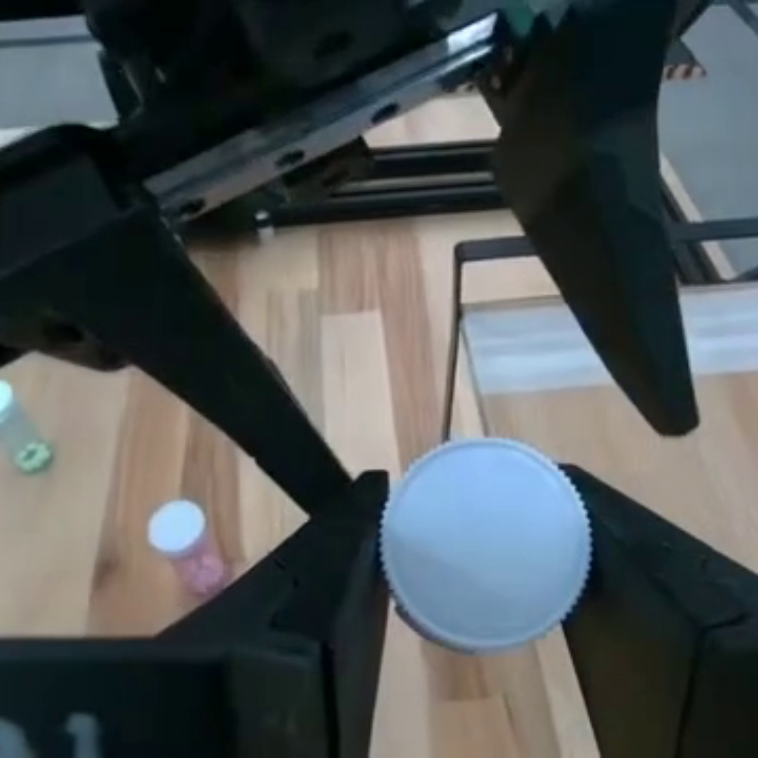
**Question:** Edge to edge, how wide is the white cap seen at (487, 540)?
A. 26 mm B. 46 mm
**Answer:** A. 26 mm

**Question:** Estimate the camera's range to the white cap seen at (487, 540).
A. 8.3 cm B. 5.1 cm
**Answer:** A. 8.3 cm

